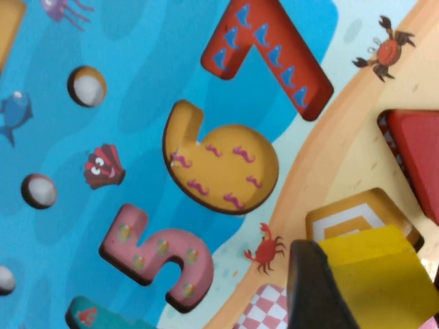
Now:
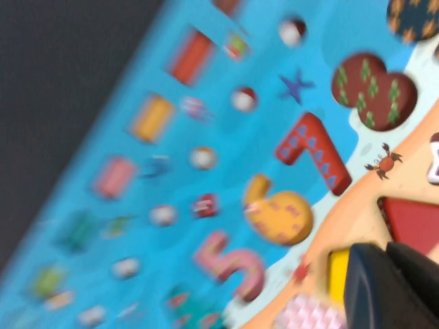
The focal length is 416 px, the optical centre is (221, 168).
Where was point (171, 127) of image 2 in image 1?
[24, 41]
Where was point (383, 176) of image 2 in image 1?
[385, 75]
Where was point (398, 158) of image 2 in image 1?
[408, 40]
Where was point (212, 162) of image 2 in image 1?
[102, 92]
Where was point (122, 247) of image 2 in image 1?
out of view
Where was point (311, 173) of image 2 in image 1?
[265, 87]
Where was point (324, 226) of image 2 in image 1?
[295, 174]
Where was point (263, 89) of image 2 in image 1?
out of view
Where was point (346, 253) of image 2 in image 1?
[335, 213]
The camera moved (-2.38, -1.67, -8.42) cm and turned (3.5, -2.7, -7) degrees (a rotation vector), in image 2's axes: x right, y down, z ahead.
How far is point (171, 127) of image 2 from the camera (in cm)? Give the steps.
In image 1: (24, 41)
Lens distortion: small
Without the rotation = (24, 41) rotated by (-3.5, 2.7, 7) degrees = (65, 50)
Parallax in x = 65 - 171 = -106 px
Pixels from centre = 65 - 221 = -156 px
Depth = (focal length * move right - pixels from centre * move ahead) / parallax = (416 * (-2.38) - (-156) * (-8.42)) / (-106) = (-990.08 - 1313.52) / (-106) = -2303.6 / (-106) = 21.7 cm
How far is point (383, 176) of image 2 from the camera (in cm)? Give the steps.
In image 1: (385, 75)
Lens distortion: small
Without the rotation = (385, 75) rotated by (-3.5, 2.7, 7) degrees = (415, 122)
Parallax in y = 122 - 176 = -54 px
Pixels from centre = 122 - 168 = -46 px
Depth = (focal length * move down - pixels from centre * move ahead) / parallax = (416 * (-1.67) - (-46) * (-8.42)) / (-54) = (-694.72 - 387.32) / (-54) = -1082.04 / (-54) = 20.0 cm
